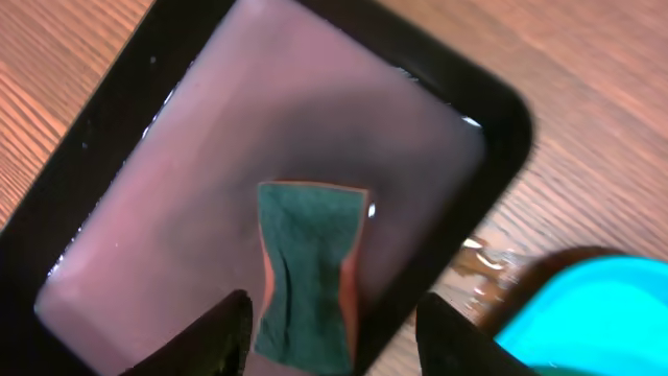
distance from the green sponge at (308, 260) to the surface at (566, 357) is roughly 0.15 m
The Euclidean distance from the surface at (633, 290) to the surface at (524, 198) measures 0.07 m.
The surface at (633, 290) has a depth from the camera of 0.17 m.
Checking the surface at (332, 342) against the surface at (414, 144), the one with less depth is the surface at (332, 342).
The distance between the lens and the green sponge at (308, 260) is 0.17 m.
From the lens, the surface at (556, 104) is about 0.18 m away.
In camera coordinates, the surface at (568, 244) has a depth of 0.18 m.
